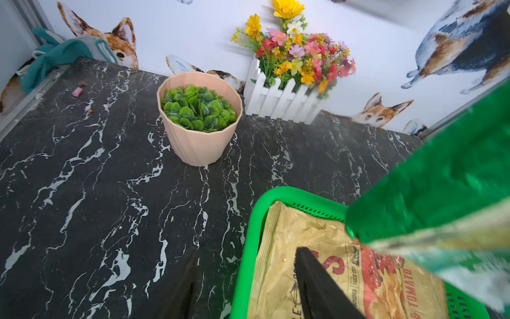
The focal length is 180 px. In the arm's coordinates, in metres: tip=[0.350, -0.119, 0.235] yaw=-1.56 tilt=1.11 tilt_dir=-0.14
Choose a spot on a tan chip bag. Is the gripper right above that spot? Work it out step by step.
Tan chip bag: at (392, 290)
Going straight down, the gripper lands at: (207, 279)
Error right in the picture: about 0.252 m
Error up in the picture: about -0.014 m
Picture right, in the arm's axes = (cos(yaw), sin(yaw)) = (cos(-1.56), sin(-1.56)) = (0.011, -1.000)
Picture up, in the arm's axes = (-sin(yaw), cos(yaw)) = (1.000, 0.011)
Move = error right * picture right + error up * picture up = 0.252 * (0.011, -1.000) + (-0.014) * (1.000, 0.011) = (-0.011, -0.252) m
Target = tip + move = (0.350, -0.119) + (-0.011, -0.252) = (0.339, -0.371) m
Distance to move = sqrt((-0.011)^2 + (-0.252)^2) = 0.252 m
Lined up (within 0.02 m)? 0.252 >= 0.02, so no
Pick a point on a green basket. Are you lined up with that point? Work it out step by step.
Green basket: at (298, 196)
Going straight down, the gripper lands at: (207, 279)
Error right in the picture: about 0.117 m
Error up in the picture: about 0.099 m
Picture right, in the arm's axes = (cos(yaw), sin(yaw)) = (cos(-1.56), sin(-1.56)) = (0.011, -1.000)
Picture up, in the arm's axes = (-sin(yaw), cos(yaw)) = (1.000, 0.011)
Move = error right * picture right + error up * picture up = 0.117 * (0.011, -1.000) + 0.099 * (1.000, 0.011) = (0.100, -0.116) m
Target = tip + move = (0.350, -0.119) + (0.100, -0.116) = (0.450, -0.235) m
Distance to move = sqrt(0.100^2 + (-0.116)^2) = 0.153 m
Lined up (within 0.02 m)? 0.153 >= 0.02, so no
